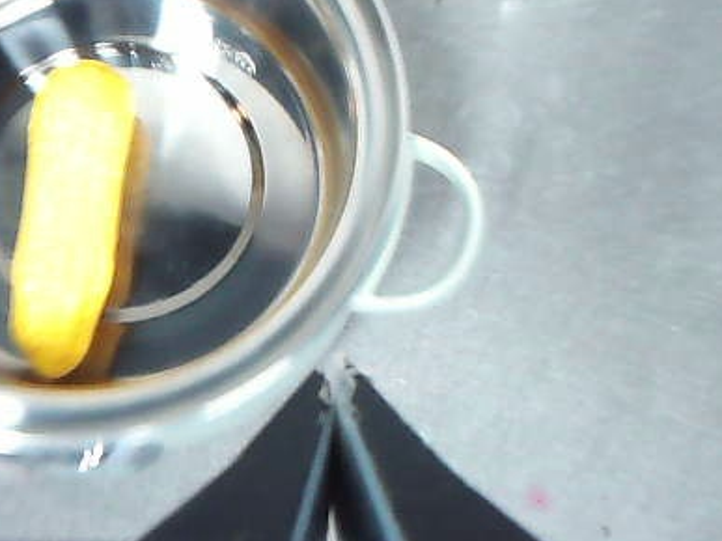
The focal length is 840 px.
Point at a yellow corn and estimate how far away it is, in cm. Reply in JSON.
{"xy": [81, 114], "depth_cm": 33.9}
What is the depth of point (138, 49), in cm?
40.9
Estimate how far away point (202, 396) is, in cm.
28.9
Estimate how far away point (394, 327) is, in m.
0.436
